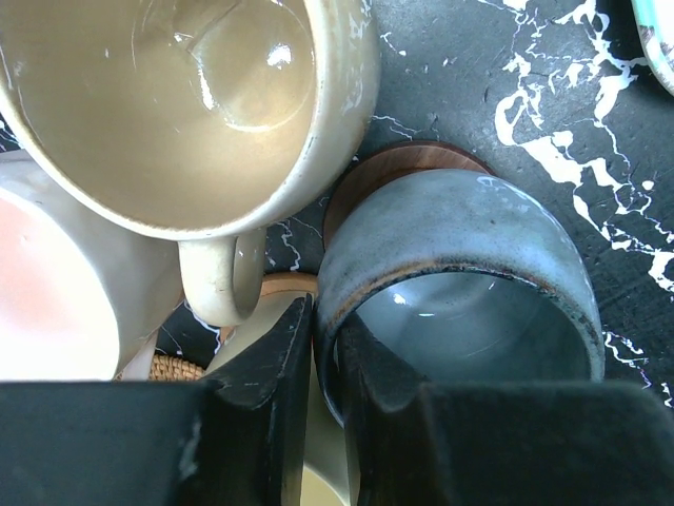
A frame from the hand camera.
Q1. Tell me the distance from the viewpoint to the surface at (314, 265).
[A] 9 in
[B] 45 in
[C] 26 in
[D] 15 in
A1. A

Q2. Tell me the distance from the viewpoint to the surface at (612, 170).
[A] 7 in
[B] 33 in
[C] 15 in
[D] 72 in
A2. A

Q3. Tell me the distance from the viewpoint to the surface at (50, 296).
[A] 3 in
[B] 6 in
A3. B

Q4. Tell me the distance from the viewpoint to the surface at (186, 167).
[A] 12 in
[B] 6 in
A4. B

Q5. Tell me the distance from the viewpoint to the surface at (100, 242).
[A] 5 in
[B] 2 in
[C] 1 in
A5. A

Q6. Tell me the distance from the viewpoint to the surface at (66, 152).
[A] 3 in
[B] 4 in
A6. B

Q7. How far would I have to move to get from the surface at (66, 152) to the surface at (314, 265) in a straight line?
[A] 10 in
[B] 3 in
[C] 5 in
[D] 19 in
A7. C

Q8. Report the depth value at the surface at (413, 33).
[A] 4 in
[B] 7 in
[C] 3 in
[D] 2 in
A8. B

